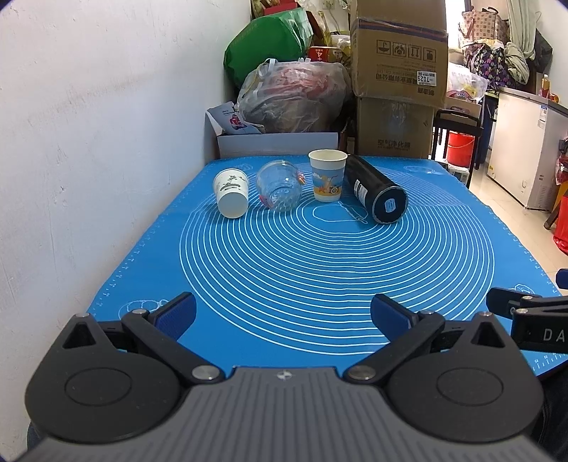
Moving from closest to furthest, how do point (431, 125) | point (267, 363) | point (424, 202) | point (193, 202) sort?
point (267, 363) → point (424, 202) → point (193, 202) → point (431, 125)

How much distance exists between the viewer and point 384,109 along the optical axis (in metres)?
0.68

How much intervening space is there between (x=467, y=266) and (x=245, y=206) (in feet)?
1.17

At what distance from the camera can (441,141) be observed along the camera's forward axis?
2.52 m

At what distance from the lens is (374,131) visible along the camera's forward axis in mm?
732

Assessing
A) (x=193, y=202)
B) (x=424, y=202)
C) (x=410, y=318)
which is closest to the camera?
(x=410, y=318)

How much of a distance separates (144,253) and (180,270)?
8.8cm

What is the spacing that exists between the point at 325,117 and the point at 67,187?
2.273 feet

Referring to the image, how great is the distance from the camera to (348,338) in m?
0.24

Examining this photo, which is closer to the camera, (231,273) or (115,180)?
(231,273)

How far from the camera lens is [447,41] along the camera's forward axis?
0.46 metres

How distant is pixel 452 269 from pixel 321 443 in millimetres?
346

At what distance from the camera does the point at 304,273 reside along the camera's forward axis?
0.33 m

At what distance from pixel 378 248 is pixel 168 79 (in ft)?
1.79

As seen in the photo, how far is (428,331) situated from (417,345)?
0.01m

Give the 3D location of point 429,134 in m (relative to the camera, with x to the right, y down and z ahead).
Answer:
(0.444, -0.302, 0.692)

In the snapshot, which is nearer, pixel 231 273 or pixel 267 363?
pixel 267 363

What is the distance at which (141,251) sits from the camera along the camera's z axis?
380 millimetres

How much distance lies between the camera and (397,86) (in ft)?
1.88

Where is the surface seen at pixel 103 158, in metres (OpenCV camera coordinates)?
(-0.280, -0.115, 0.328)

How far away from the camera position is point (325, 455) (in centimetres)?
3.5

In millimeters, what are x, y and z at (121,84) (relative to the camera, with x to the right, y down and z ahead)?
(-278, -252, 336)

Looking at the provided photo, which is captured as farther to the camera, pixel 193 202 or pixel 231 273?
pixel 193 202
